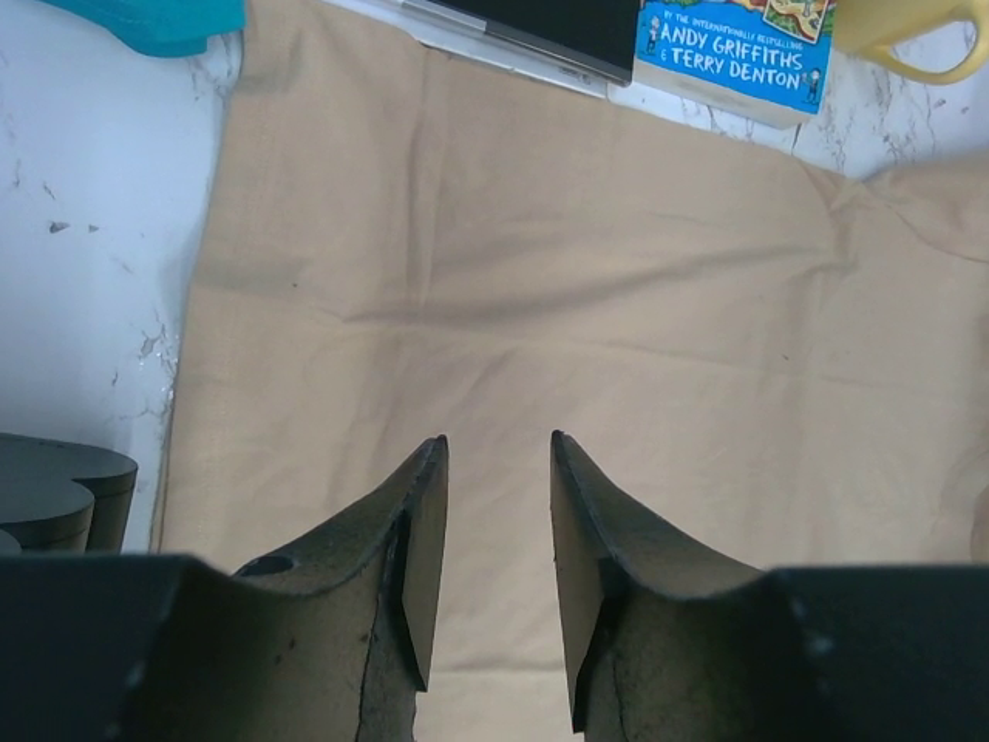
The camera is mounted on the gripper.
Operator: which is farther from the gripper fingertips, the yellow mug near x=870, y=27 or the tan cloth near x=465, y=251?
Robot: yellow mug
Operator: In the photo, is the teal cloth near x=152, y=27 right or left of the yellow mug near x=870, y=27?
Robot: left
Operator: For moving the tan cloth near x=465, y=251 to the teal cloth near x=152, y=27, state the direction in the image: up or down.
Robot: up
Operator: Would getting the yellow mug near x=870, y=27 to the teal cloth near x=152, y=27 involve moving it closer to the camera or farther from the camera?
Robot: closer
